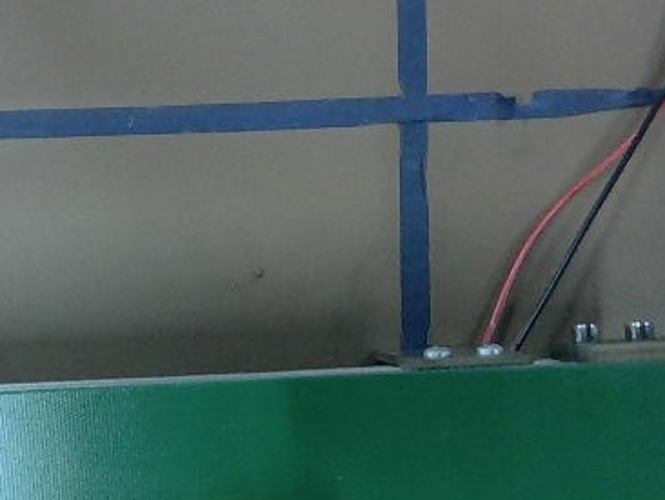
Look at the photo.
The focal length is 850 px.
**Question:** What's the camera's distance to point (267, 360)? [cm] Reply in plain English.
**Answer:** Point (267, 360) appears at a camera distance of 29.8 centimeters.

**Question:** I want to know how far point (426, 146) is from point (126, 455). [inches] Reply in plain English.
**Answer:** The vector from point (426, 146) to point (126, 455) has a length of 6.0 inches.

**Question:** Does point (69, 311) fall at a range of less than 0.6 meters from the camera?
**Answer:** yes

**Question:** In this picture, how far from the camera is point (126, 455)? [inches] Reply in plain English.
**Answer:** Point (126, 455) lies at roughly 8.9 inches from the camera.

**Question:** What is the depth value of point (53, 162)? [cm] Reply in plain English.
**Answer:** Measured from the camera, point (53, 162) is 29.8 centimeters away.

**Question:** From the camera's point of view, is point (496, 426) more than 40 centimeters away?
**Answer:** no

